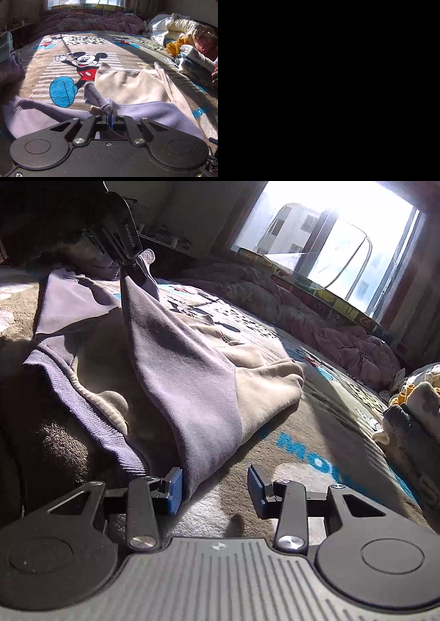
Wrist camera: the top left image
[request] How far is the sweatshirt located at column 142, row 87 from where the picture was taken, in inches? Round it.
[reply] It's roughly 11 in from the lens.
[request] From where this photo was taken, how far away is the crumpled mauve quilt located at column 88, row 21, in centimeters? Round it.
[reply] Estimated at 113 cm.
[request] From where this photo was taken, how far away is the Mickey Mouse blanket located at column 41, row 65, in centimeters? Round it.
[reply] Close to 35 cm.
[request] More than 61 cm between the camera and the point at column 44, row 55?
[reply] no
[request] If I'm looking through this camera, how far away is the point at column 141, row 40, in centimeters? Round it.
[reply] Roughly 94 cm.
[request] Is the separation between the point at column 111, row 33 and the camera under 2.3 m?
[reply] yes
